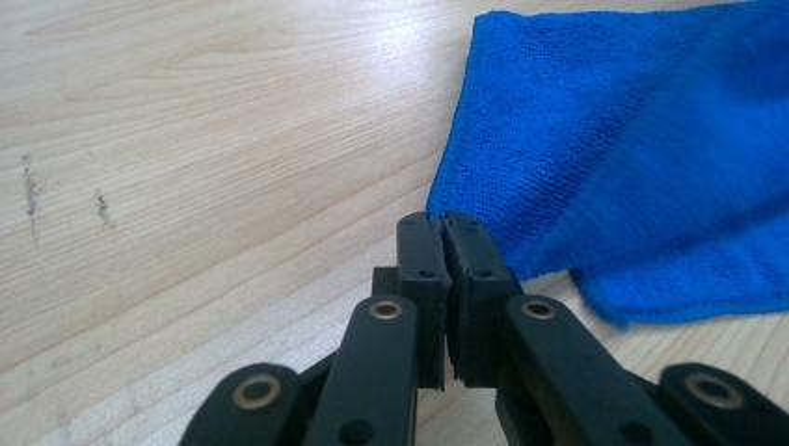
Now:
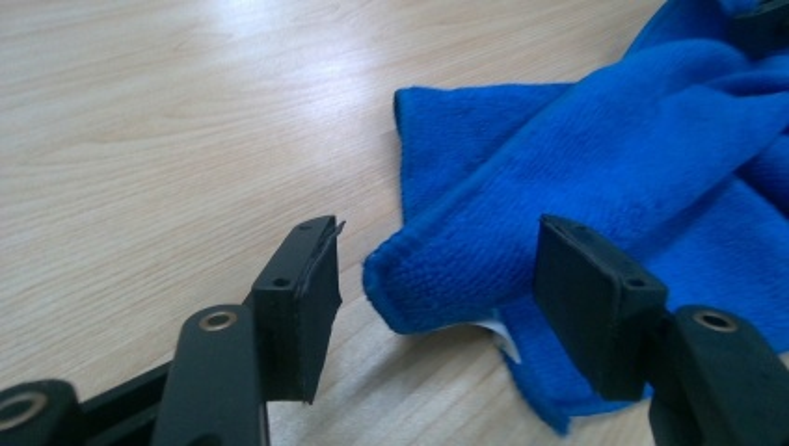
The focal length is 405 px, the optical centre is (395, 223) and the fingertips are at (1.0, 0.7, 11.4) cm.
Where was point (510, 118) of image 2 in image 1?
[589, 45]
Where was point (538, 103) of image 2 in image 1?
[627, 33]
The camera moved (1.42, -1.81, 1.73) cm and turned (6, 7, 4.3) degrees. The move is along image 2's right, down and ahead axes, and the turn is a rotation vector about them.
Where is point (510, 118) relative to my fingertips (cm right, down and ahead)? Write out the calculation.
Match in image 1: (589, 45)
Lens distortion: small
Corrected for the turn = (589, 45) rotated by (-6, -7, -4.3) degrees = (514, 89)
Parallax in y = 89 - 118 = -29 px
Pixels from centre = 89 - 223 = -134 px
Depth = (focal length × move down - pixels from centre × move ahead) / parallax = (405 × (-1.81) - (-134) × 1.73) / (-29) = (-733.05 - (-231.82)) / (-29) = -501.23 / (-29) = 17.3 cm
Right of the camera = (x - centre x) × depth / focal length = (510 - 395) × 17.3 / 405 = 4.9 cm
Down from the camera = (y - centre y) × depth / focal length = (118 - 223) × 17.3 / 405 = -4.5 cm
From the fingertips = (right, down, depth) - fingertips = (4.9, -4.5, 17.3) - (1.0, 0.7, 11.4) = (3.9, -5.2, 5.9) cm
Would closing now pinch that exact spot? no
